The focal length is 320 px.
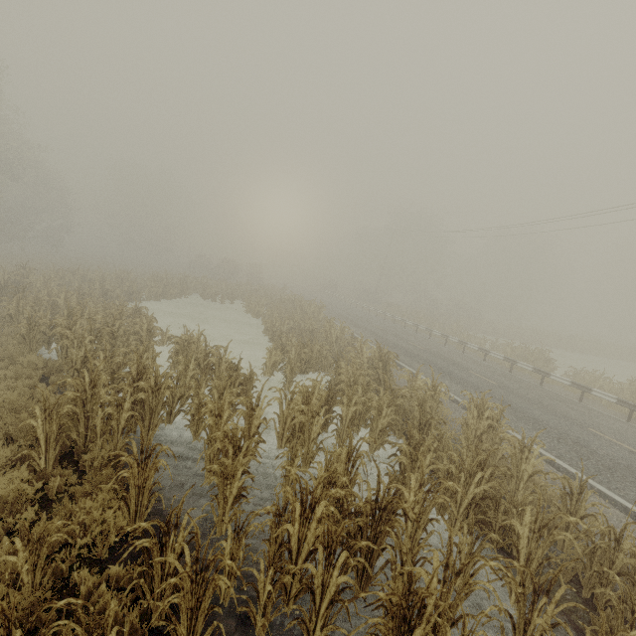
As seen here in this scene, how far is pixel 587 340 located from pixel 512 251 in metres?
20.2

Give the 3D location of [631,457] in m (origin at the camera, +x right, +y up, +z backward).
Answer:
(9.40, -4.19, -9.54)

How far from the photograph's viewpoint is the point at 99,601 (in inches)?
142

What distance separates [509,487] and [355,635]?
16.1 feet

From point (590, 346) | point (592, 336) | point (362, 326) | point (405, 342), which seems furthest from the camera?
point (592, 336)

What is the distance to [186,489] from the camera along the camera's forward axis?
19.9ft

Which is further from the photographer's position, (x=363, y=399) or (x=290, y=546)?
(x=363, y=399)

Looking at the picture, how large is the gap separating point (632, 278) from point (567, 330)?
49.5ft

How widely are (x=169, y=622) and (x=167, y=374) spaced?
5354mm

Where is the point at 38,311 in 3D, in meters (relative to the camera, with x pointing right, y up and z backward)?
(-10.98, 0.25, -12.48)

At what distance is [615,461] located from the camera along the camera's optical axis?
30.0 feet

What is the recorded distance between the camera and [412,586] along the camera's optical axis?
3711 millimetres

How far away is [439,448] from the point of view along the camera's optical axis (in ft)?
24.9

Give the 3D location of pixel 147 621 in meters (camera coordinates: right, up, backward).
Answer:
(-2.04, -3.64, -3.81)

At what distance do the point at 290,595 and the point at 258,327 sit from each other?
67.0 ft

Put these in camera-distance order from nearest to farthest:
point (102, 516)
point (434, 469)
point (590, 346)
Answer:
point (102, 516) → point (434, 469) → point (590, 346)

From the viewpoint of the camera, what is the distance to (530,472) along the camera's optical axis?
634cm

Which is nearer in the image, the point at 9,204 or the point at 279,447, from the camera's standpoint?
the point at 279,447

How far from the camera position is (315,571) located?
11.8 ft

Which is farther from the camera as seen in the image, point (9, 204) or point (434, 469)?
point (9, 204)
